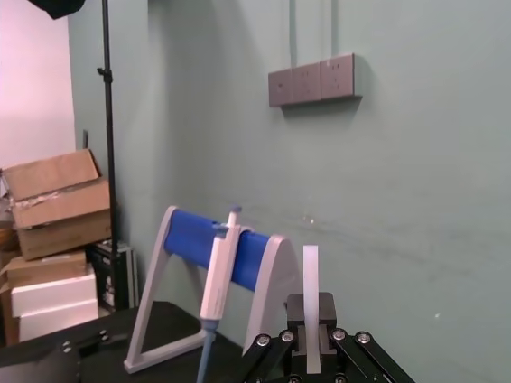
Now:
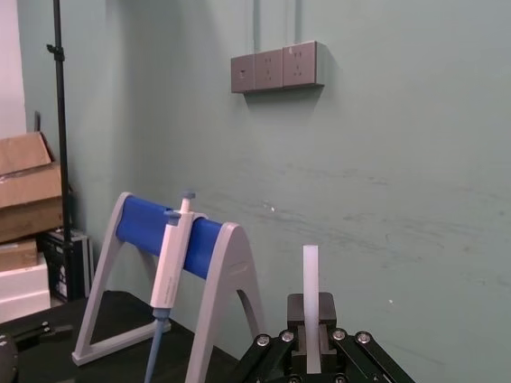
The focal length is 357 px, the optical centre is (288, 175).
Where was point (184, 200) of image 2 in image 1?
[231, 213]
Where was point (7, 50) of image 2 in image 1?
[60, 74]
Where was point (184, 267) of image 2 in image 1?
[232, 279]
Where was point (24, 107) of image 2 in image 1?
[74, 127]
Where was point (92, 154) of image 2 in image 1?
[136, 168]
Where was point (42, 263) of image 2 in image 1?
[91, 273]
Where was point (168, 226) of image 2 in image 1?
[216, 239]
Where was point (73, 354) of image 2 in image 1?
[125, 362]
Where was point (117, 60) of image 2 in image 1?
[159, 80]
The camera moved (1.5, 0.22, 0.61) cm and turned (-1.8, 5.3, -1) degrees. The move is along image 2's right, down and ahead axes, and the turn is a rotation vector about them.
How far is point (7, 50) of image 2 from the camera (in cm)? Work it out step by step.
In image 1: (60, 74)
Lens distortion: small
Corrected for the turn = (60, 74) rotated by (1.8, -5.3, 1) degrees = (10, 50)
Shift in x = 10 − 7 = 3 px, too small to triangulate
Depth by eye ≈ 209.3 cm
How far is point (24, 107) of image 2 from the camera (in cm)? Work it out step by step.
In image 1: (74, 127)
Lens distortion: small
Corrected for the turn = (74, 127) rotated by (1.8, -5.3, 1) degrees = (26, 108)
Shift in x = 26 − 24 = 2 px, too small to triangulate
Depth by eye ≈ 218.6 cm
